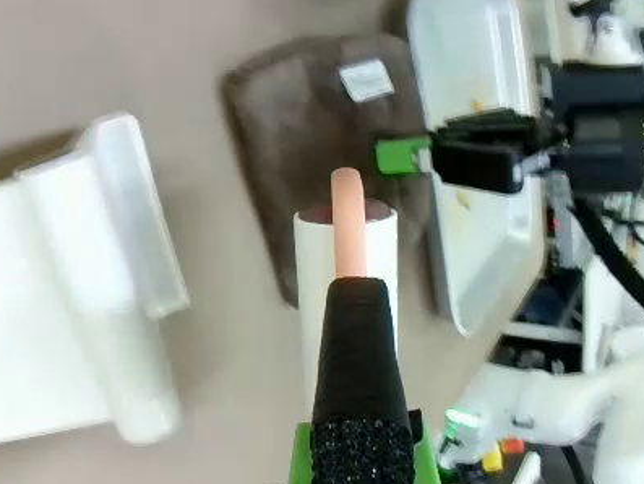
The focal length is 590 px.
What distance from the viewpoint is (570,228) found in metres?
1.816

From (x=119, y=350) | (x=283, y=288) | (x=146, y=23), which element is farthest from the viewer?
(x=283, y=288)

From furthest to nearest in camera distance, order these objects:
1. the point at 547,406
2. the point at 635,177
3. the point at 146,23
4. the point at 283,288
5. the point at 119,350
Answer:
the point at 547,406 → the point at 283,288 → the point at 635,177 → the point at 146,23 → the point at 119,350

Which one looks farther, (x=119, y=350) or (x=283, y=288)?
(x=283, y=288)

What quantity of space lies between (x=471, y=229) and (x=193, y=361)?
16.41 inches

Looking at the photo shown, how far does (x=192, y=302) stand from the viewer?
0.333 meters

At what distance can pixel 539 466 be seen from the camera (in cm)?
126.1

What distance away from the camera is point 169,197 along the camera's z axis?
316 millimetres

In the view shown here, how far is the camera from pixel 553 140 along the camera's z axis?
13.29 inches

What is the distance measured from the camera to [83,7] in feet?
0.852

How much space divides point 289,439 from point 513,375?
579 millimetres

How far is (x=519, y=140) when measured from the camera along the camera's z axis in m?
0.341

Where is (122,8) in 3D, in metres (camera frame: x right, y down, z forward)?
(-0.103, -0.122, 0.279)

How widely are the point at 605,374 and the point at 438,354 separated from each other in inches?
15.59

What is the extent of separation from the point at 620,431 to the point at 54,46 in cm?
82.3

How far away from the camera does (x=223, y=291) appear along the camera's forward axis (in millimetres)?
354

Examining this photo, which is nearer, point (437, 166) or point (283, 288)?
point (437, 166)

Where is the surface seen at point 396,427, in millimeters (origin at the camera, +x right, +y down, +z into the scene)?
(14, 35, 108)

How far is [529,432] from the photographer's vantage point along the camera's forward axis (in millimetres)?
842

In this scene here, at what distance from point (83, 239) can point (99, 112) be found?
0.121m

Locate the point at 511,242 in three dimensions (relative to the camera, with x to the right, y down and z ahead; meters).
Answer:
(0.256, 0.000, 0.767)

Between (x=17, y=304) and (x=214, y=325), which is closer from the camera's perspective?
(x=17, y=304)

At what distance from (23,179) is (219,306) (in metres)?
0.194
